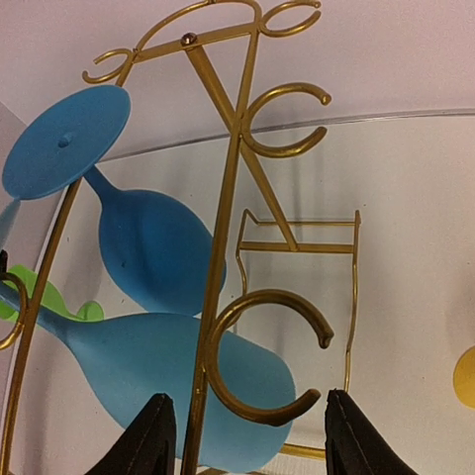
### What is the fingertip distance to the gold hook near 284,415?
1.2 cm

